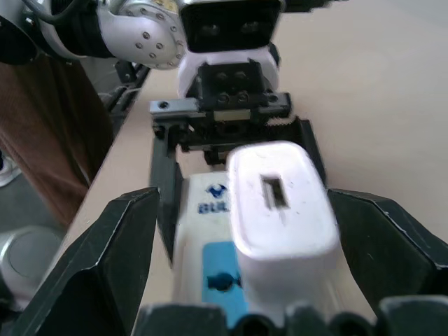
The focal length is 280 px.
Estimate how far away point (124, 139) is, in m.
0.261
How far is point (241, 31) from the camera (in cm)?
12.9
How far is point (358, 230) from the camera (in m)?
0.083
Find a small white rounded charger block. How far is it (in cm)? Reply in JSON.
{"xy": [285, 232], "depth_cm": 7.0}
